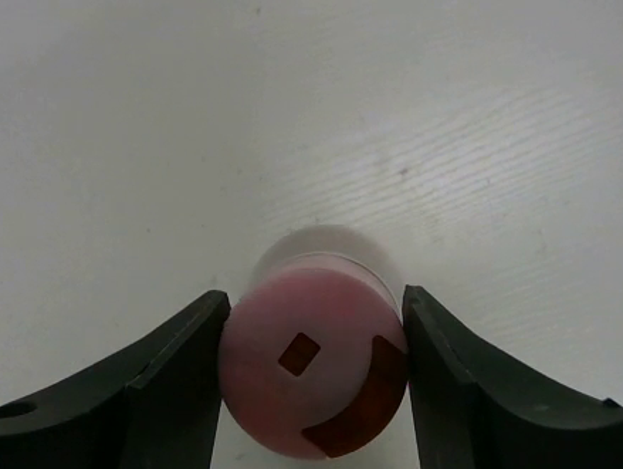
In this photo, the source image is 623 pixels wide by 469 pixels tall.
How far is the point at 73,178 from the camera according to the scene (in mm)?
284

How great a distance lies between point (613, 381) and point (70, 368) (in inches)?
10.23

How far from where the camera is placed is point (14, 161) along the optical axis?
287 mm

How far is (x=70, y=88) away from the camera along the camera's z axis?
0.29 meters

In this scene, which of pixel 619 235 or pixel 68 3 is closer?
pixel 619 235

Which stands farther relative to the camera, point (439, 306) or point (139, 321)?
point (139, 321)

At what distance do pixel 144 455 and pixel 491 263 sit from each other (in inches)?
8.16

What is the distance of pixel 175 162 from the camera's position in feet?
0.91

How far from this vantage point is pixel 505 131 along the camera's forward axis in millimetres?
263

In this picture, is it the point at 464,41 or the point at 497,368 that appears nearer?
the point at 497,368

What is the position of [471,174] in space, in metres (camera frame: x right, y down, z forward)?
(0.077, -0.029, 0.263)

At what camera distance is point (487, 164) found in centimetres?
26.3

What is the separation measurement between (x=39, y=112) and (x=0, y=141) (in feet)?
0.08

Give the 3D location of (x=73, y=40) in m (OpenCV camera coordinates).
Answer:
(-0.122, -0.099, 0.287)

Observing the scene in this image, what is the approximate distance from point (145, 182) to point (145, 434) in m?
0.21

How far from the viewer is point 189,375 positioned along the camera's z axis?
0.11 m

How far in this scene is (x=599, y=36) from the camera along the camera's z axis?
0.855 feet
